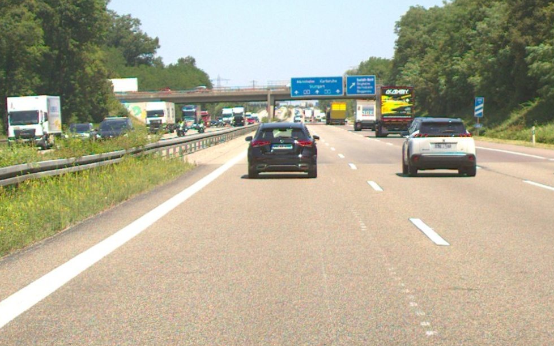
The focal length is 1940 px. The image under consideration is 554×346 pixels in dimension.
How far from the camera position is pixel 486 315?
587 inches

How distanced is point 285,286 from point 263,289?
1.00ft

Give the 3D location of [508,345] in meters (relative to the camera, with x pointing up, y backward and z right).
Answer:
(-1.14, -12.92, 1.54)

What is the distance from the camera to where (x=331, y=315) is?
14.9 meters

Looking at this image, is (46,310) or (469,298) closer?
(46,310)

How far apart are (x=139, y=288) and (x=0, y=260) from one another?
3453mm

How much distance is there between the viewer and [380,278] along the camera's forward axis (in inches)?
719

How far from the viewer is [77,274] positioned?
18.8m

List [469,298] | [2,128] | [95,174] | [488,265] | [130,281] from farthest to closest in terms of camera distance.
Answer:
1. [95,174]
2. [2,128]
3. [488,265]
4. [130,281]
5. [469,298]

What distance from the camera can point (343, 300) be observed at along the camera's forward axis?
16110 millimetres

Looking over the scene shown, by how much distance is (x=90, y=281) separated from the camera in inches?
711

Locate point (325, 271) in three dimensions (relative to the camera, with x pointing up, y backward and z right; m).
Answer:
(-0.96, -19.11, 0.48)

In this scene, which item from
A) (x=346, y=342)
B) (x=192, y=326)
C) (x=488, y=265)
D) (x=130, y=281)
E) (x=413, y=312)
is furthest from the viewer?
(x=488, y=265)

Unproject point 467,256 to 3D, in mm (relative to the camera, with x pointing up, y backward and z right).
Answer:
(-901, -21158, 2071)

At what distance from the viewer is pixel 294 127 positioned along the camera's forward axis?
4782 cm

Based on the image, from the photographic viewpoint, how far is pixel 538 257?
825 inches

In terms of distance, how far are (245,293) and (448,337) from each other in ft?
11.9

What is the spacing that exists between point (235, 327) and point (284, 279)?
164 inches

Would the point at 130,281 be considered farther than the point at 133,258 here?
No

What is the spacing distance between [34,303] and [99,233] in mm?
9883

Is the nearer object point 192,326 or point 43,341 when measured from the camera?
point 43,341

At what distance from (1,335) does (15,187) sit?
18.8m

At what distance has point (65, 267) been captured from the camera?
1968 cm
